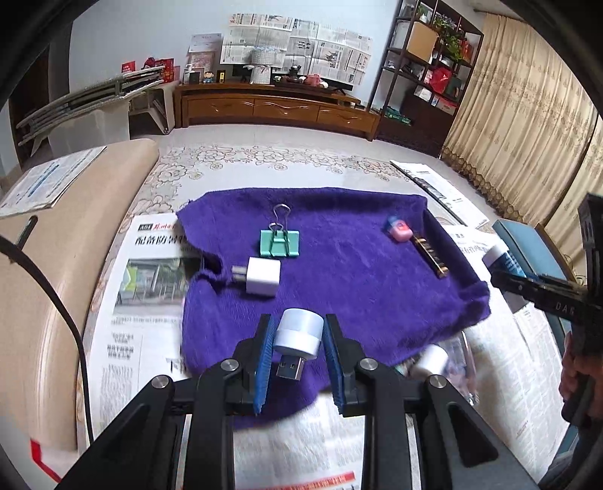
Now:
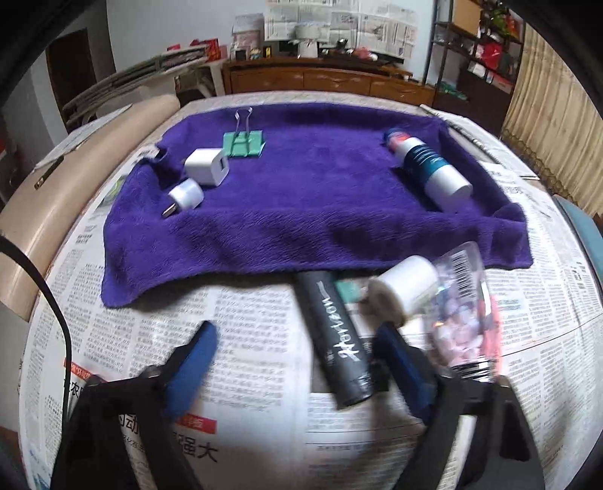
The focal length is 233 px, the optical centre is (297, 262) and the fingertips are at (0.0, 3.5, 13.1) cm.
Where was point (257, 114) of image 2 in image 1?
[277, 200]
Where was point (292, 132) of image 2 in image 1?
[309, 220]
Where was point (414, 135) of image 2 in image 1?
[405, 218]
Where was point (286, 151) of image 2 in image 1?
[316, 248]
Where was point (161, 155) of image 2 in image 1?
[219, 271]
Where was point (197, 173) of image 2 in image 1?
[260, 288]
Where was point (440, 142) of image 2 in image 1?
[423, 222]
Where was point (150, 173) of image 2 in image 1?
[211, 290]
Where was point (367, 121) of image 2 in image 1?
[366, 204]
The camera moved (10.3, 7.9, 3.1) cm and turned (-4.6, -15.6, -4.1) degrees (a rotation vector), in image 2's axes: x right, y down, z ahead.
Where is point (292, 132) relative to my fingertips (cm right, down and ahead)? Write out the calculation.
In image 1: (309, 220)
Lens distortion: large, but it mostly cancels out here
With the camera's turn undone = (309, 220) rotated by (4.6, 15.6, 4.1) degrees = (380, 201)
Parallax in x = 380 − 292 = 88 px
Pixels from centre = 380 − 297 = 83 px
Depth = (focal length × move right − pixels from centre × move ahead) / parallax = (233 × 10.3 − 83 × 3.1) / 88 = (2399.9 − 257.3) / 88 = 2142.6 / 88 = 24.3 cm
Right of the camera ≈ -0.6 cm
Down from the camera ≈ -15.3 cm
Offset = (right, down, depth) − fingertips = (-0.6, -15.3, 24.3) − (0.0, 3.5, 13.1) = (-0.6, -18.8, 11.2) cm
If I closed now, would that point be between the fingertips? no
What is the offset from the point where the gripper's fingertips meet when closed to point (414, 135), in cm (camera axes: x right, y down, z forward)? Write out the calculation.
In image 1: (405, 218)
Lens distortion: too large to triangulate
Depth by eye ≈ 23.6 cm
Right of the camera ≈ 14.8 cm
Down from the camera ≈ -16.1 cm
Offset = (right, down, depth) − fingertips = (14.8, -16.1, 23.6) − (0.0, 3.5, 13.1) = (14.8, -19.6, 10.5) cm
If I closed now, would that point be between the fingertips? no
